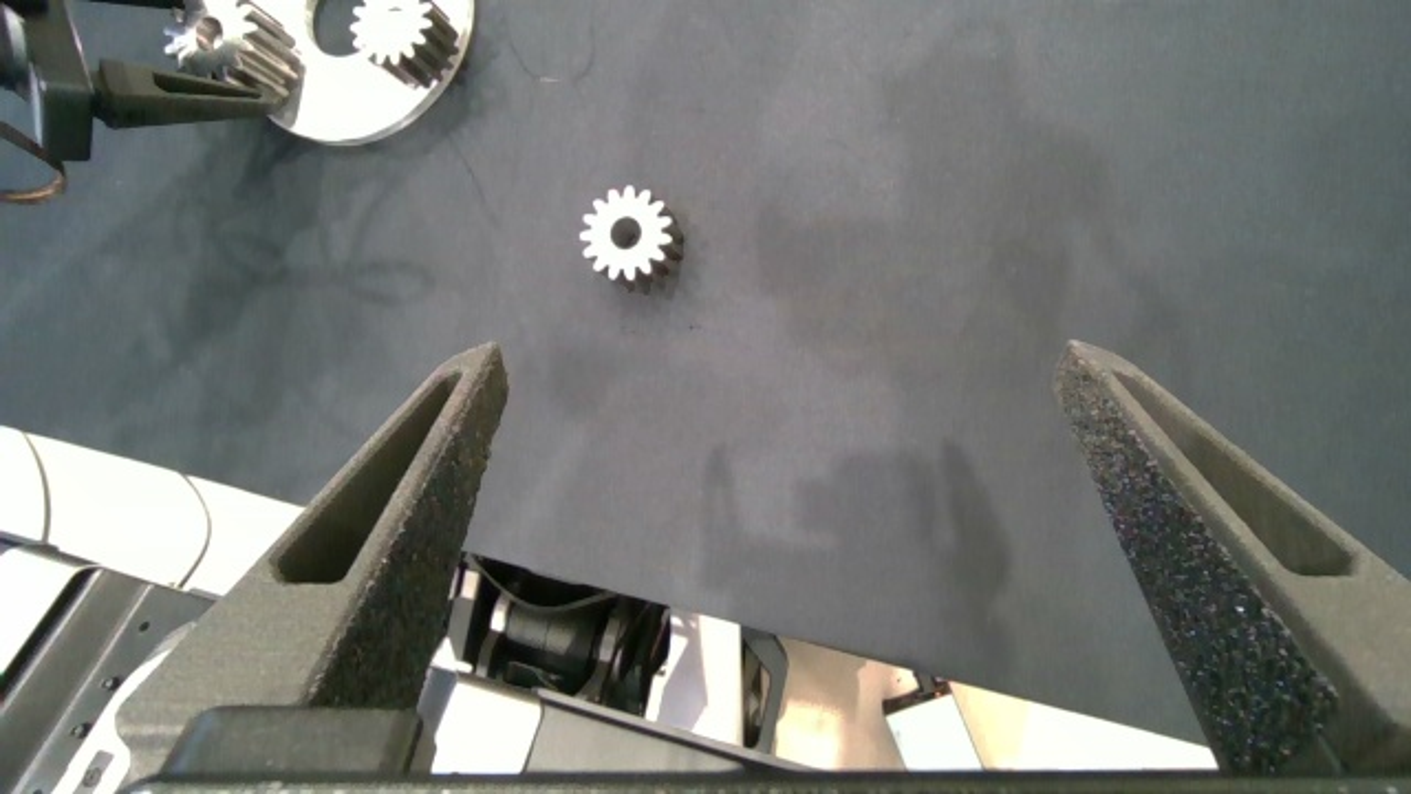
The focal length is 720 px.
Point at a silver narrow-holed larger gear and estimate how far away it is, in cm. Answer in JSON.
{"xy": [629, 234], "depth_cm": 32.7}
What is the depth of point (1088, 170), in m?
0.303
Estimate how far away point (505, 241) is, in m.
0.354
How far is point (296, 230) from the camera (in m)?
0.379
